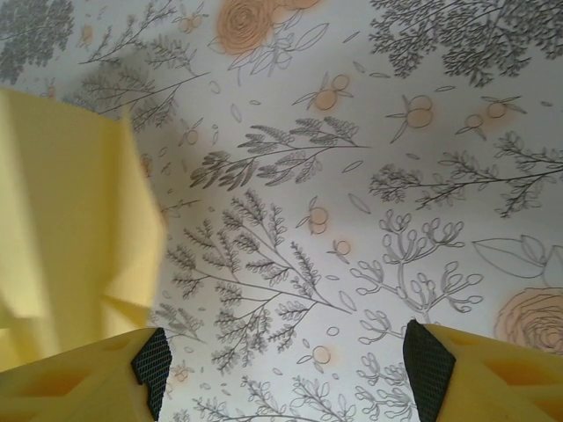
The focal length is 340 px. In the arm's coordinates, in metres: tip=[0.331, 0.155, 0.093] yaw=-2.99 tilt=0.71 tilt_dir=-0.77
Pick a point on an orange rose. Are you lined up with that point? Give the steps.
Orange rose: at (244, 19)
Spot straight below the gripper: (364, 300)
Offset right in the picture ≈ -0.062 m
Offset up in the picture ≈ 0.162 m
Picture right, in the arm's axes = (cos(yaw), sin(yaw)) = (cos(-2.99), sin(-2.99)) = (-0.989, -0.151)
Picture up, in the arm's axes = (-sin(yaw), cos(yaw)) = (0.151, -0.989)
Move = offset right · picture right + offset up · picture up = -0.062 · (-0.989, -0.151) + 0.162 · (0.151, -0.989) = (0.086, -0.151) m
Goal = tip + move = (0.331, 0.155) + (0.086, -0.151) = (0.417, 0.004) m
Distance to move = √(0.086² + (-0.151)²) = 0.174 m
Lined up (within 0.02 m)? 0.174 ≥ 0.02, so no
